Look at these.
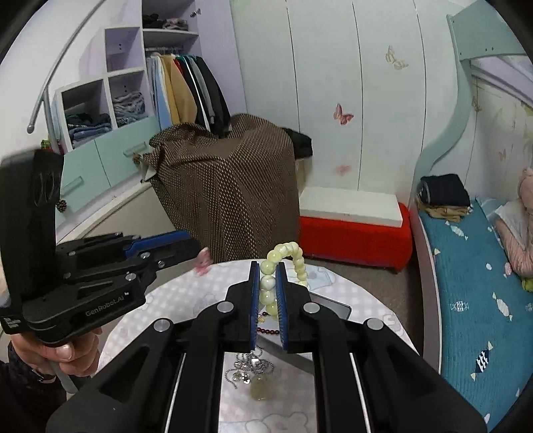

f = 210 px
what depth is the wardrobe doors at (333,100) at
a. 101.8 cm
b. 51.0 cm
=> a
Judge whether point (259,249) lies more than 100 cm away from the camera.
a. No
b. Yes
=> a
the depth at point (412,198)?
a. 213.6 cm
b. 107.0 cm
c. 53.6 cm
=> b
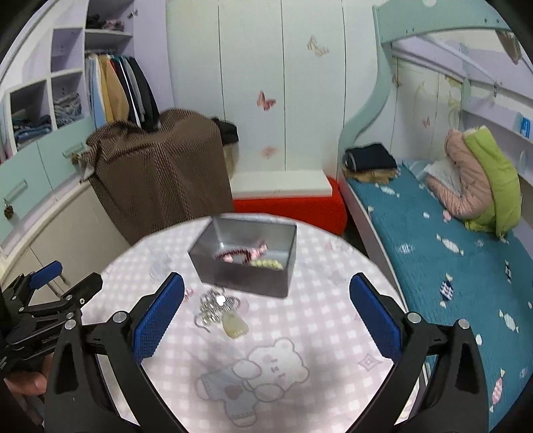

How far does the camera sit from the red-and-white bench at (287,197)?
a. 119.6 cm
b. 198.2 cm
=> a
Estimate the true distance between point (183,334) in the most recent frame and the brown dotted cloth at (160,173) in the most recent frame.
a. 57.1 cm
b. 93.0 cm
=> a
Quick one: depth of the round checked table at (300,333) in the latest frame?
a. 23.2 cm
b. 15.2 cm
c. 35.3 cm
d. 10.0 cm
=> a
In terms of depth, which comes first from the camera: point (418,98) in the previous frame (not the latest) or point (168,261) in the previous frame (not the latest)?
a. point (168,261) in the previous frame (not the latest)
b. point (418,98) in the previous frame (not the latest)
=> a
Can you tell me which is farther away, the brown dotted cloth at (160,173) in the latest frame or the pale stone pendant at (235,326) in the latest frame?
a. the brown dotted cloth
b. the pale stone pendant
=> a
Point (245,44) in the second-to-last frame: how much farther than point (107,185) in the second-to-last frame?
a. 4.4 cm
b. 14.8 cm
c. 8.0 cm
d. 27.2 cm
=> d
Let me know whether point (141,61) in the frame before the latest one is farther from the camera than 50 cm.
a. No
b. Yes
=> b
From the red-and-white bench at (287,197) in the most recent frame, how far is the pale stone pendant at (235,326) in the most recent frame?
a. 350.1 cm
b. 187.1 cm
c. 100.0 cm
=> c
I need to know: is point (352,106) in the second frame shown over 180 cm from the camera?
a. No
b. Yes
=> a
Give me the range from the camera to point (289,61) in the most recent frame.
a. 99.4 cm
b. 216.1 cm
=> a
